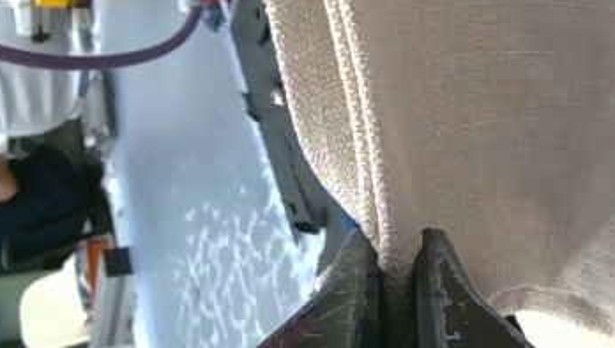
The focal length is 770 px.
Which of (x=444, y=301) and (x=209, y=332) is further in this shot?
(x=209, y=332)

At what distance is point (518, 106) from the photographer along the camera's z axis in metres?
0.153

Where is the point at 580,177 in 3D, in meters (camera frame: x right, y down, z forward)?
(0.059, 0.001, 0.160)

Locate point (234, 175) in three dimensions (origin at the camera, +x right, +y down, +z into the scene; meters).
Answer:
(-0.037, 0.000, 0.420)

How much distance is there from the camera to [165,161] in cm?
58.1

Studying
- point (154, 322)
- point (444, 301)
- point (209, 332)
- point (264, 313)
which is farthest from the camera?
point (154, 322)

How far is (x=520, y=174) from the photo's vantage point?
157mm

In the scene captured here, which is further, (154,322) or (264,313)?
(154,322)

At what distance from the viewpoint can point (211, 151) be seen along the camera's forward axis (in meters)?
0.463

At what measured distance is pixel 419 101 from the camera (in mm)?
143

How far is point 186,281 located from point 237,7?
0.733 feet

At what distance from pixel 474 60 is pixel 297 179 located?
18.9cm

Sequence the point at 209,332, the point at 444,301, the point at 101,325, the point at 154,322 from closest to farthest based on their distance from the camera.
the point at 444,301, the point at 209,332, the point at 154,322, the point at 101,325

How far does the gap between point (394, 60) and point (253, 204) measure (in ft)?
0.849

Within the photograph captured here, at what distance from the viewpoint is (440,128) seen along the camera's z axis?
0.146 metres

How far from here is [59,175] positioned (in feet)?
9.656

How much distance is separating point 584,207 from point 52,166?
2944mm

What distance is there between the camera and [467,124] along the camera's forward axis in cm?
14.9

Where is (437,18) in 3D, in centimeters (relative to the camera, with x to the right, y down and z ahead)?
(2.5, -3.0, 14.3)

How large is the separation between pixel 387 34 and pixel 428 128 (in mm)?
20

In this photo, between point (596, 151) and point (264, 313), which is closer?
point (596, 151)

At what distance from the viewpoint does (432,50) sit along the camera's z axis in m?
0.143

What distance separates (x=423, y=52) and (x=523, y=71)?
25 millimetres
